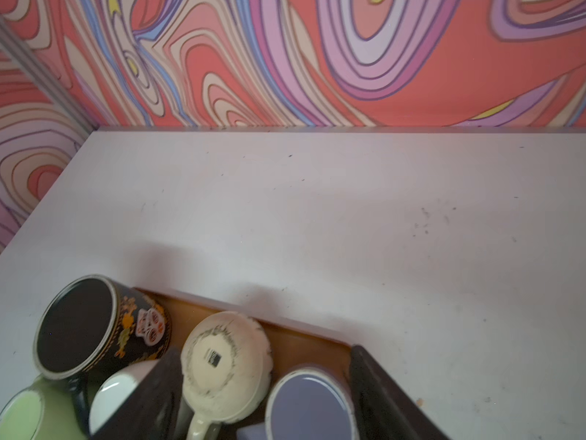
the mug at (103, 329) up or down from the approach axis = down
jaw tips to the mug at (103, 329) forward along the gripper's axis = 5.0 inches
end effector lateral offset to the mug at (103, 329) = left 6.9 inches
